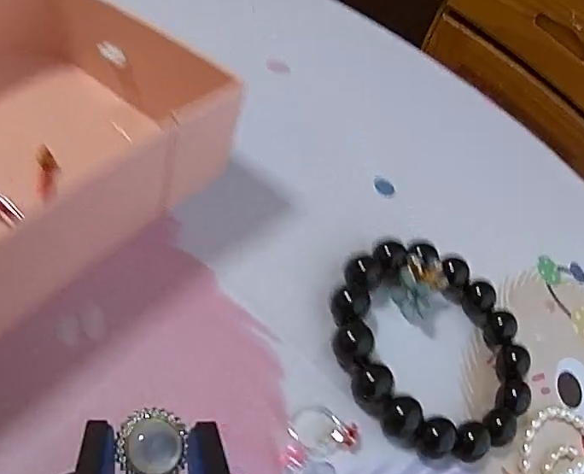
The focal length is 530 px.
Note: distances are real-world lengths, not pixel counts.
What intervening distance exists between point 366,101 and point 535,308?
0.458 ft

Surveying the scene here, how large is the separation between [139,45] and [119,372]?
5.18 inches

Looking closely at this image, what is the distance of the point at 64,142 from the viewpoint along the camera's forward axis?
0.666 feet

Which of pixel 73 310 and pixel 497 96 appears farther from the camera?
pixel 497 96

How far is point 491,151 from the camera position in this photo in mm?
297

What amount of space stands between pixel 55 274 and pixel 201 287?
53 mm

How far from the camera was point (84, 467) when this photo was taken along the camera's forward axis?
89 millimetres

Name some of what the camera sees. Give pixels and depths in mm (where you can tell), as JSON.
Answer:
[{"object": "black bead bracelet", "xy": [430, 345]}, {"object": "pale round stone", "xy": [150, 447], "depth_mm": 123}, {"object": "small clear ring", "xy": [322, 447]}]

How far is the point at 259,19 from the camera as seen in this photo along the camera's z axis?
1.014 feet

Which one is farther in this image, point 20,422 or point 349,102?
point 349,102

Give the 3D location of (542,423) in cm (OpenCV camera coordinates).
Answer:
(11.3, 7.3, 19.8)

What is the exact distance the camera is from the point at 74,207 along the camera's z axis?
0.467 feet

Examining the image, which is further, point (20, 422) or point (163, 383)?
point (163, 383)

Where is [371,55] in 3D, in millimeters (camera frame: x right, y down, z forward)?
(56, -115, 319)

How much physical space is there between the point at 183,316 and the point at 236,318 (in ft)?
0.06

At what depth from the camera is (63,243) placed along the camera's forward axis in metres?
0.15

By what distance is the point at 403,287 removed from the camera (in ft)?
0.67

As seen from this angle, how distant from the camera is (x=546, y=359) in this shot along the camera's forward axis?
0.22 metres
